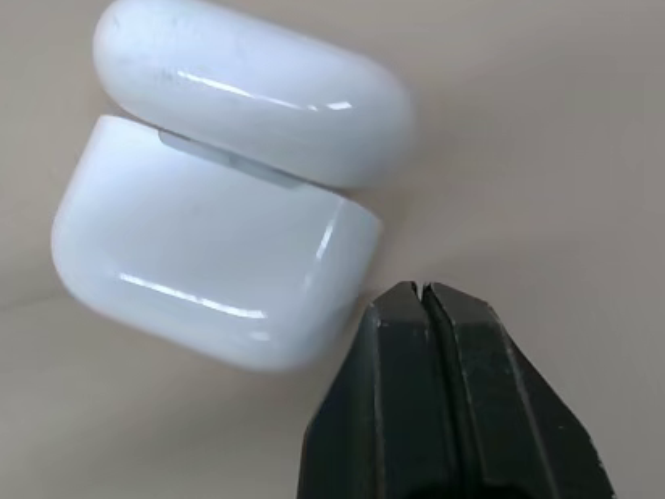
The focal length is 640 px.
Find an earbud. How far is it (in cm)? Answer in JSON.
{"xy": [205, 234], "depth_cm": 9.4}
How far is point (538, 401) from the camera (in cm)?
6.8
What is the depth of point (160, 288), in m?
0.091
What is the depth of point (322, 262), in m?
0.093
